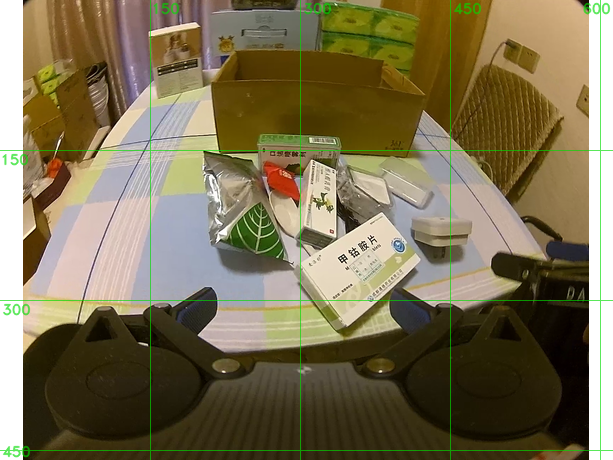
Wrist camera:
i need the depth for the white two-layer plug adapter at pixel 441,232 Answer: It's 264 mm away.
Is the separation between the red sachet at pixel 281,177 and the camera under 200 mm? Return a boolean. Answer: False
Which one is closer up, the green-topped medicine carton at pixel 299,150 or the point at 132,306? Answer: The point at 132,306 is nearer.
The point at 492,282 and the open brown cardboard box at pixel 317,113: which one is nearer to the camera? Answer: The point at 492,282 is closer to the camera.
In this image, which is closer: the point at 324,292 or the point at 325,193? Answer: The nearer one is the point at 324,292.
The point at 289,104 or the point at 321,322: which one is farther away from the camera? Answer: The point at 289,104 lies farther out.
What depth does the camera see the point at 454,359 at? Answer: 55 mm.
